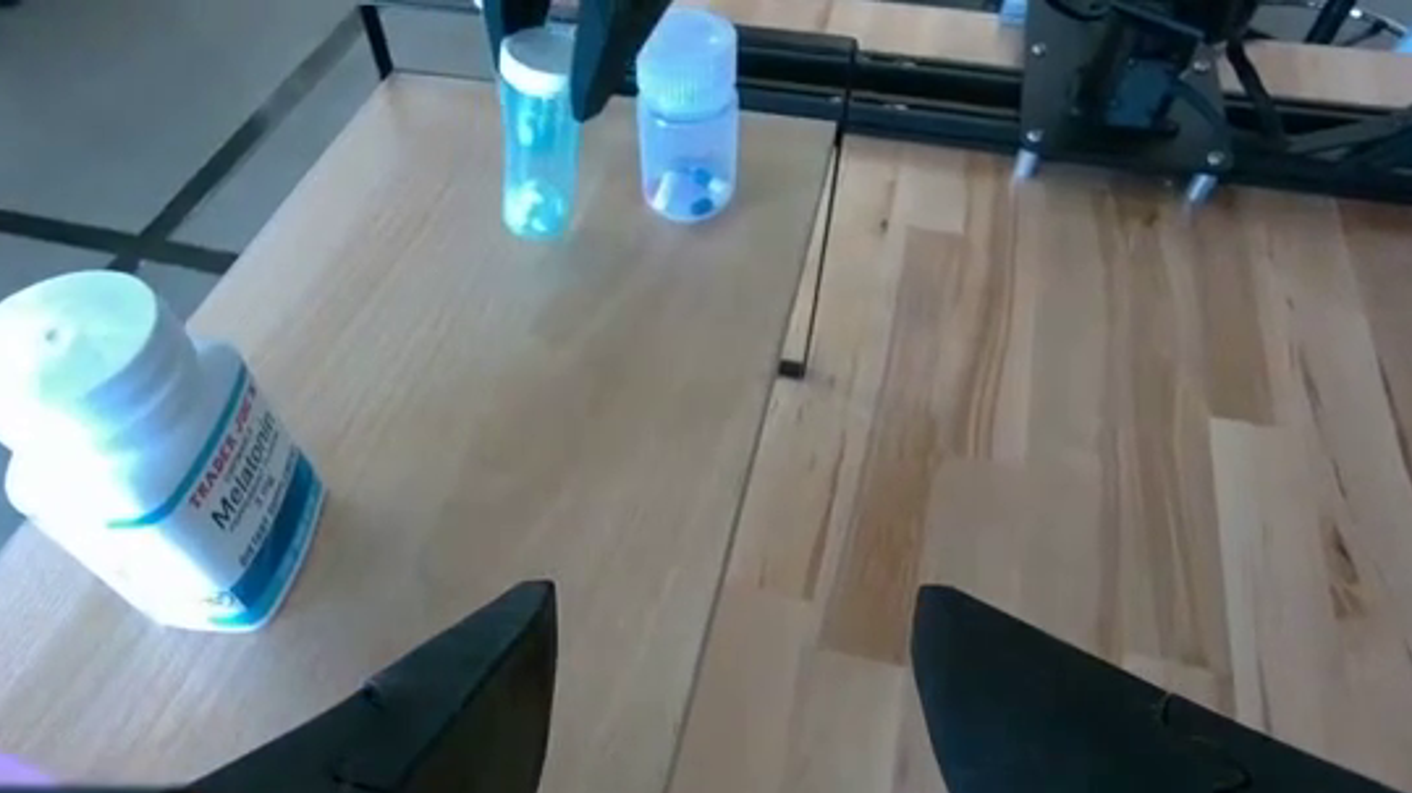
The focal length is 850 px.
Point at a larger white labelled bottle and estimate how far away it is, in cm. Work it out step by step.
Location: (129, 459)
Edge pixels: (62, 545), (226, 345)
Size in pixels = sqrt((226 - 62)**2 + (545 - 345)**2) = 259 px
True size ~ 5.5 cm
Depth = focal length * true size / size in pixels = 850 * 5.5 / 259 = 18.1 cm
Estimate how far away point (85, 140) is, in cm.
205.7
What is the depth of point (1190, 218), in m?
0.520
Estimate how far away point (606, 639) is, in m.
0.214
